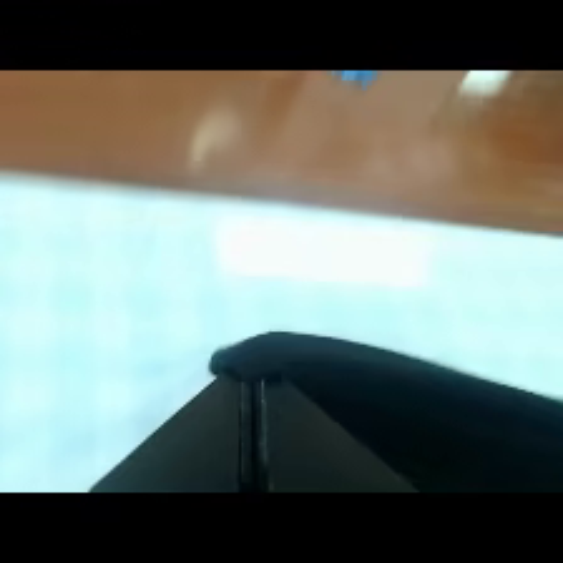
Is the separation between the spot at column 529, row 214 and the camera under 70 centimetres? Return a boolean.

false

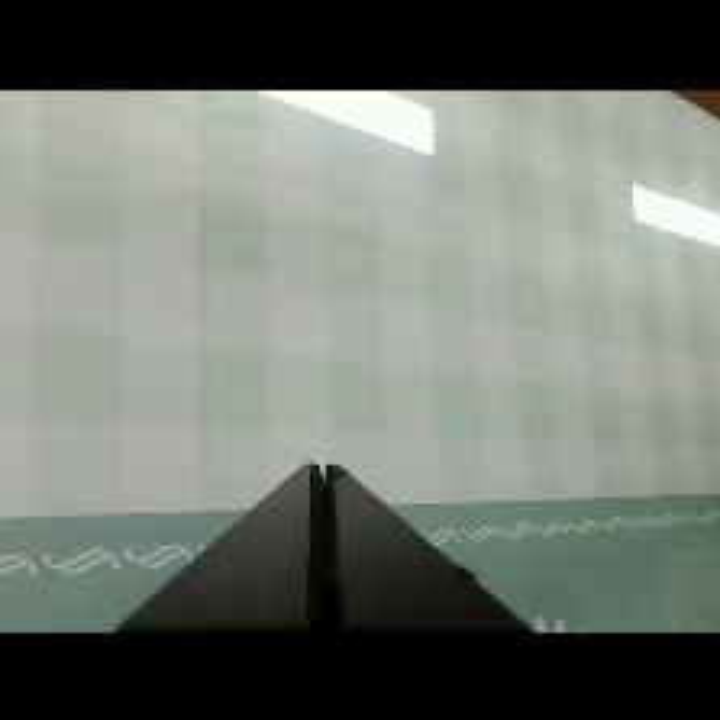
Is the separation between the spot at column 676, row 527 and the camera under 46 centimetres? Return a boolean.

false

